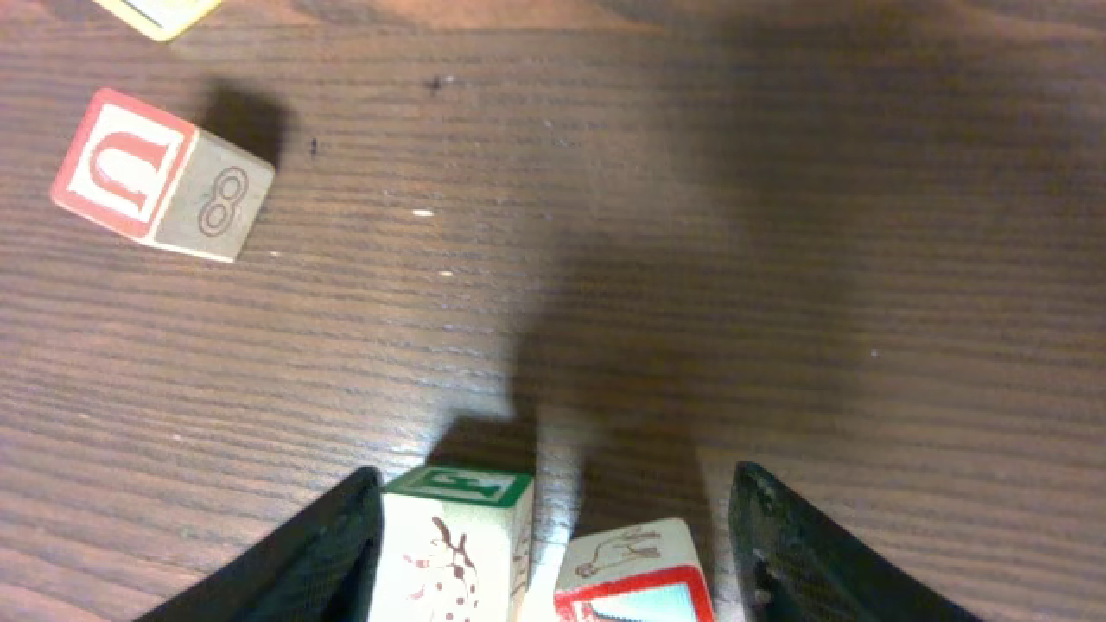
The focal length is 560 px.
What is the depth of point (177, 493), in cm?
15.4
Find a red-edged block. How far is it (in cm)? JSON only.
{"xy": [631, 572], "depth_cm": 11.1}
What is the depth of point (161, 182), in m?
0.128
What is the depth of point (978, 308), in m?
0.129
